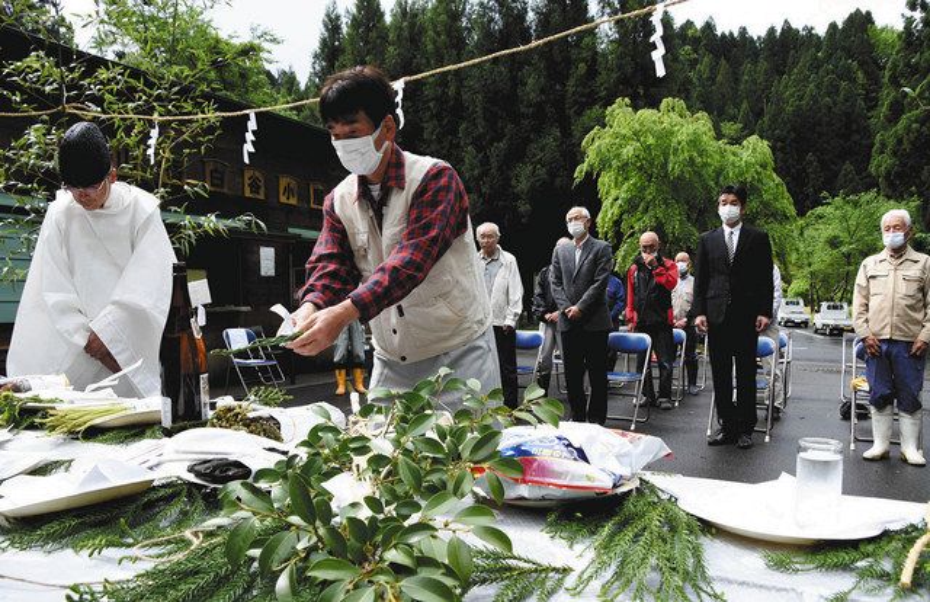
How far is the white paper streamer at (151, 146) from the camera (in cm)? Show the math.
Endpoints: (156, 122), (149, 164)
True size ~ 29.4 cm
Size in pixels = sqrt((156 - 149)**2 + (164 - 122)**2) = 43 px
Focal length ~ 720 px
Distance from the camera = focal length * true size / size in pixels = 720 * 29.4 / 43 = 492.3 cm
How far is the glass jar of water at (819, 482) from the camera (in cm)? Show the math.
Endpoints: (820, 438), (818, 525)
True size ~ 12.9 cm
Size in pixels = sqrt((820 - 818)**2 + (525 - 438)**2) = 87 px
Distance from the camera = focal length * true size / size in pixels = 720 * 12.9 / 87 = 106.8 cm
